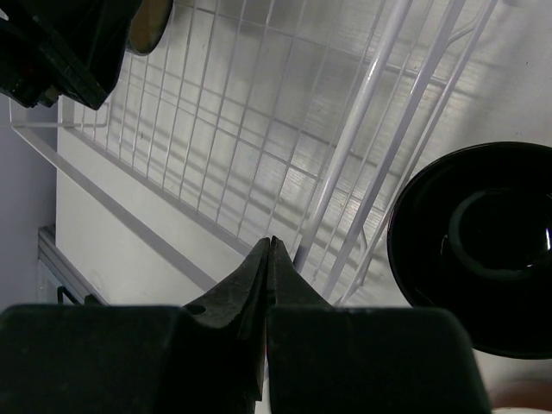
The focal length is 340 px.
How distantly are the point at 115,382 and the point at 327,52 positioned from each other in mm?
274

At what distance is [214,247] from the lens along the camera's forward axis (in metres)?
0.384

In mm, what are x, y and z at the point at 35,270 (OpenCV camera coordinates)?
(-520, 137, 705)

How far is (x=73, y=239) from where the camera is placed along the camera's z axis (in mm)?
592

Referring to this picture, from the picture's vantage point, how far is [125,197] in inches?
18.53

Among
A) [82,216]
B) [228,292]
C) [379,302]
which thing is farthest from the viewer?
[82,216]

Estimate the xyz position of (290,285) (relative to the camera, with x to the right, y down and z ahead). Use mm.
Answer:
(2, 22, 92)

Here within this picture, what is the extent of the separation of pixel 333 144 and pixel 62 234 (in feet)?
1.872

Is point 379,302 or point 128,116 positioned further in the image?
point 128,116

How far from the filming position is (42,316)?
0.034 m

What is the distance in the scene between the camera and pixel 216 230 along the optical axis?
14.69 inches

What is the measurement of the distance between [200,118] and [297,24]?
0.451 ft

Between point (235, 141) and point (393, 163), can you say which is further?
point (235, 141)

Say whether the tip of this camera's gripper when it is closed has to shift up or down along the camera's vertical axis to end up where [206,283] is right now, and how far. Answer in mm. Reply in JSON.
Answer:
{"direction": "down", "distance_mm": 37}

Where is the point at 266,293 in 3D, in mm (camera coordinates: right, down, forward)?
(-5, 24, 92)

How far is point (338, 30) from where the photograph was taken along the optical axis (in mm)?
256

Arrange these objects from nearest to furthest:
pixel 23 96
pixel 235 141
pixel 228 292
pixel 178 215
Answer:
1. pixel 228 292
2. pixel 23 96
3. pixel 235 141
4. pixel 178 215

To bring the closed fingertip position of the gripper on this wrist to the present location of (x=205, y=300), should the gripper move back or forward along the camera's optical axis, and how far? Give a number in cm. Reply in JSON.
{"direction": "back", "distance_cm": 6.8}

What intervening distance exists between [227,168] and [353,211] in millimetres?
142

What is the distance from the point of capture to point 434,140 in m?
0.233

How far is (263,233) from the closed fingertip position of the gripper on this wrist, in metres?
0.190

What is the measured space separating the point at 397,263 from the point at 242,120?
0.644 feet

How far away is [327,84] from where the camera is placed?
0.270 m

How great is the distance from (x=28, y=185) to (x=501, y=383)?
0.740 metres

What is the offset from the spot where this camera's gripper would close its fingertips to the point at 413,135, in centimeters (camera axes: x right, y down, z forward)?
(9.8, -6.8, 9.0)

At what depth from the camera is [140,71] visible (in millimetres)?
399
